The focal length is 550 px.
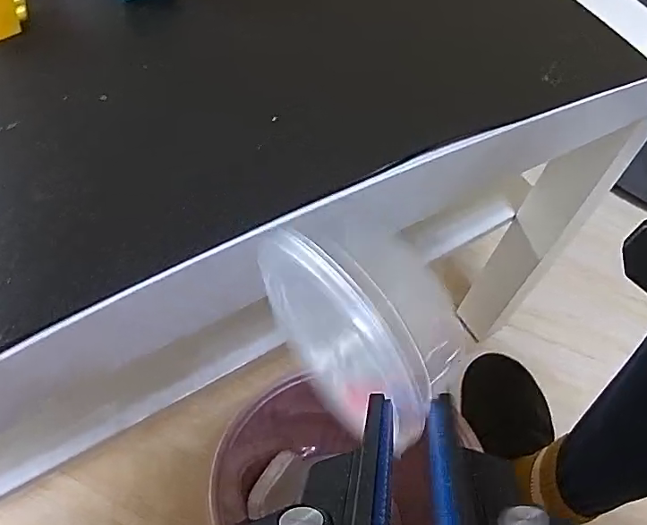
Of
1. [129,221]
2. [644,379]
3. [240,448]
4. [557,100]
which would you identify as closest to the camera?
[129,221]

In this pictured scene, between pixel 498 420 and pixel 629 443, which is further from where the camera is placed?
pixel 498 420

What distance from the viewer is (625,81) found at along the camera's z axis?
27.6cm

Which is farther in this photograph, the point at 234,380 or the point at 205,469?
the point at 234,380

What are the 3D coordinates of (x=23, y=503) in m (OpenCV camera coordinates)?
(-0.348, 0.261, 0.511)

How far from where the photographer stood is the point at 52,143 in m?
0.203

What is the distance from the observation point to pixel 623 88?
273 millimetres

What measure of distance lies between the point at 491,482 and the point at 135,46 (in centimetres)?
24.2

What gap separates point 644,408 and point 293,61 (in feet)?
0.993

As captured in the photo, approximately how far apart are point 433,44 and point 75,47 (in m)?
0.181

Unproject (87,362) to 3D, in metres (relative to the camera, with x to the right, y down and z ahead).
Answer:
(-0.085, 0.034, 0.182)

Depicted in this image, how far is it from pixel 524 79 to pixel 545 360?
1.622 ft

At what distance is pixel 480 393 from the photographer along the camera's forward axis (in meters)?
0.595

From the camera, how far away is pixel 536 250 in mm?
517

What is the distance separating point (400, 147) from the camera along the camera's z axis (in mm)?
218

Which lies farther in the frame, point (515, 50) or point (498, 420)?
point (498, 420)

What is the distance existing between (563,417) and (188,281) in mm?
582

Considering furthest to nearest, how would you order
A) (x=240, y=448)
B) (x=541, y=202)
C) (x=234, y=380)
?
(x=234, y=380) > (x=541, y=202) > (x=240, y=448)

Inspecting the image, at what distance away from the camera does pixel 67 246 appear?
177mm

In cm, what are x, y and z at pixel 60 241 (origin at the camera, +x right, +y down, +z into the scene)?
(-9.3, -0.8, 17.8)

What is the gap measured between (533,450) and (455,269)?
11.15 inches

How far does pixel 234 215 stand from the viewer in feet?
0.628

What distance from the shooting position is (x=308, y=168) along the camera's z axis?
20.6cm
